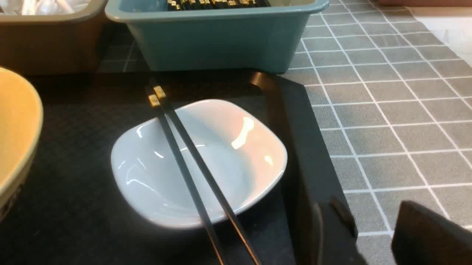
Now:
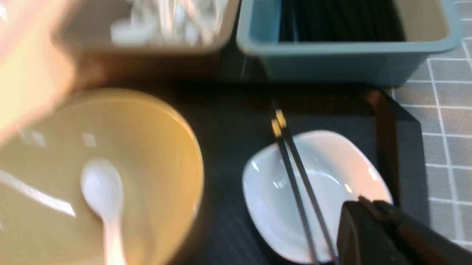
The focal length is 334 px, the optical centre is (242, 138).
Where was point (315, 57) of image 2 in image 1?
[193, 27]
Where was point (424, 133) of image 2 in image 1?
[313, 105]
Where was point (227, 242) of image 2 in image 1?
[89, 234]
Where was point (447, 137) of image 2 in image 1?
[335, 106]
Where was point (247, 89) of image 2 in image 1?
[125, 80]
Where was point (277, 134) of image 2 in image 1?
[154, 104]
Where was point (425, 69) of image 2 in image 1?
[306, 58]
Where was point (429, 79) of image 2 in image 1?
[310, 66]
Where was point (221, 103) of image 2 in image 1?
[93, 96]
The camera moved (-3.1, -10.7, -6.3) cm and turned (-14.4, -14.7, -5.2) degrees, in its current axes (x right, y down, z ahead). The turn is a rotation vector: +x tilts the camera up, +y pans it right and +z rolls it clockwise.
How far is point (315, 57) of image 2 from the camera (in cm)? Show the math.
Same point in image 1: (193, 27)
Lens distortion: small
With the camera's turn undone = (193, 27) rotated by (14.4, 14.7, 5.2) degrees = (295, -78)
Disparity in y = -78 - 57 = -135 px
Pixels from centre = -78 - 138 = -216 px
Depth = (focal length * move down - pixels from centre * move ahead) / disparity = (334 * (-10.7) - (-216) * (-6.3)) / (-135) = (-3573.8 - 1360.8) / (-135) = -4934.6 / (-135) = 36.6 cm
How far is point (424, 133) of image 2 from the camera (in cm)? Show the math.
Same point in image 1: (313, 105)
Lens distortion: small
With the camera's turn undone = (313, 105) rotated by (14.4, 14.7, 5.2) degrees = (425, 20)
Disparity in y = 20 - 133 = -113 px
Pixels from centre = 20 - 138 = -118 px
Depth = (focal length * move down - pixels from centre * move ahead) / disparity = (334 * (-10.7) - (-118) * (-6.3)) / (-113) = (-3573.8 - 743.4) / (-113) = -4317.2 / (-113) = 38.2 cm
